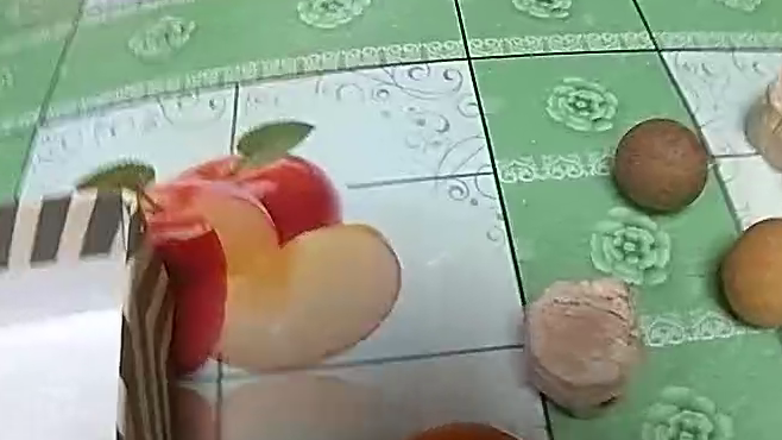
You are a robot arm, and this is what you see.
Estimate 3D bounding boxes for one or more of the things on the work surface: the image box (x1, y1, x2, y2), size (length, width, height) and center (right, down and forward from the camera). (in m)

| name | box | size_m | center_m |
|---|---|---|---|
| beige cylindrical chunk | [524, 279, 643, 416] | [0.023, 0.021, 0.019] | [0.037, 0.026, 0.138] |

